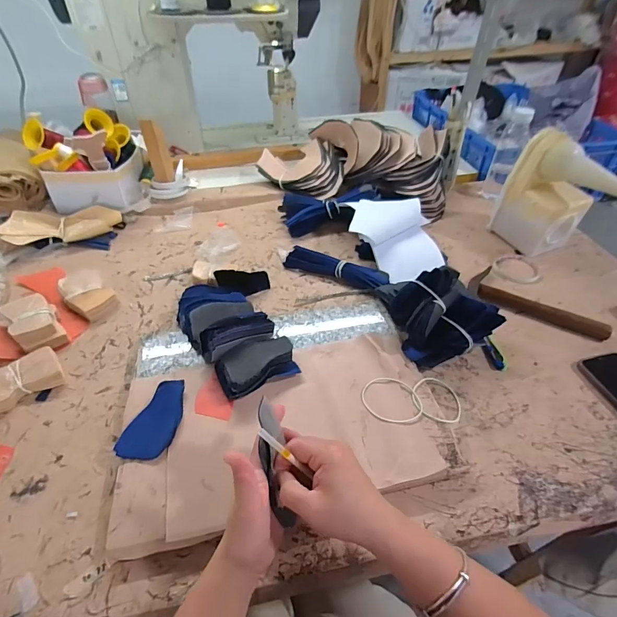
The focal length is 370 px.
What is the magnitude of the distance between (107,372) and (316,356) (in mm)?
311

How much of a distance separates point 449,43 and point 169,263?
203.7cm

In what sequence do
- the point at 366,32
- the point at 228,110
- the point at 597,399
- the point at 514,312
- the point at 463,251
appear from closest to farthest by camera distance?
the point at 597,399, the point at 514,312, the point at 463,251, the point at 228,110, the point at 366,32

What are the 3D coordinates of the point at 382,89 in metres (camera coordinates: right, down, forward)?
(0.403, -1.186, 2.021)

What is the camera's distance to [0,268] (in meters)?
0.685

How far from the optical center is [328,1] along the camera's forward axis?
204.9 cm

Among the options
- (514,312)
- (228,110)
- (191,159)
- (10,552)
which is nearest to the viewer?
(10,552)

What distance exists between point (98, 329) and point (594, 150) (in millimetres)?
1300

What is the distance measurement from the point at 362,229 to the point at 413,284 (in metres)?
0.192

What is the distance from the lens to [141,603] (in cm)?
36.1

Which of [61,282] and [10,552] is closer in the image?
[10,552]

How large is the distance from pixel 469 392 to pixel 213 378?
14.20 inches

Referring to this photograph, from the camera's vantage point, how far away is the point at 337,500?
0.319m

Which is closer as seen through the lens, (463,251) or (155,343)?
(155,343)

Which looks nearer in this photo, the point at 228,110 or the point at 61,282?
the point at 61,282

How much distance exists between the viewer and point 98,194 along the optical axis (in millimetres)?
807

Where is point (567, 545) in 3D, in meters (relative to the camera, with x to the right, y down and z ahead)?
(0.419, 0.383, 0.603)

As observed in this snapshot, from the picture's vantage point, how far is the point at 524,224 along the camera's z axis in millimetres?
719

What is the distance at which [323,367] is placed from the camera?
53.4 centimetres

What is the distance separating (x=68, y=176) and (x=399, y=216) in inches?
27.32

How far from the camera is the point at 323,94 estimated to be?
2270mm

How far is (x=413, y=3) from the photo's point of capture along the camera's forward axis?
183.8 cm

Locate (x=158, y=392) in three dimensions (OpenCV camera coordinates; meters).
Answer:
(-0.198, 0.111, 0.492)
